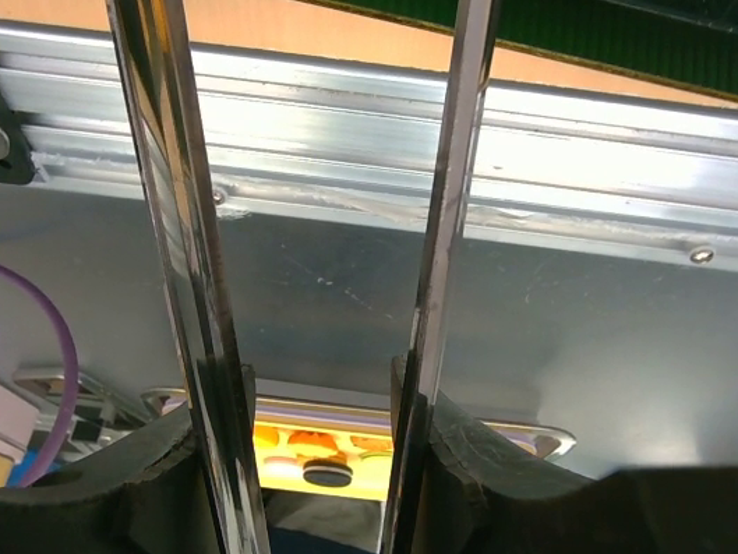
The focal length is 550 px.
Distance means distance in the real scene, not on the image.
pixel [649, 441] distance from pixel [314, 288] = 37.8 cm
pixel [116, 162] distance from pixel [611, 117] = 21.5 cm
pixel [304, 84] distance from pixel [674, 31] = 12.5 cm
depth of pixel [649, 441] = 51.8 cm
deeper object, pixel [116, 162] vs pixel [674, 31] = Pixel [116, 162]
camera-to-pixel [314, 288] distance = 33.3 cm
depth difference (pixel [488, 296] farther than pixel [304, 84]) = 11.6 cm
